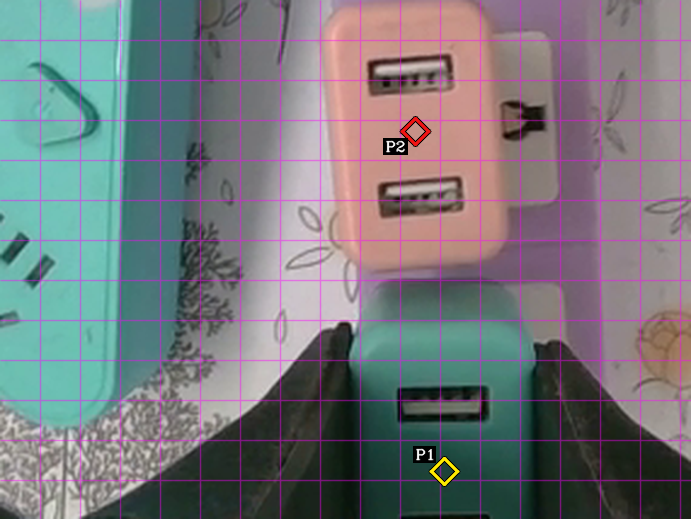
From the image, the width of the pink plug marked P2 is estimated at 25mm.
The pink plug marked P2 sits 141mm from the camera.
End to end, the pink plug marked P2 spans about 39mm.
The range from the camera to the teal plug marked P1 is 128mm.
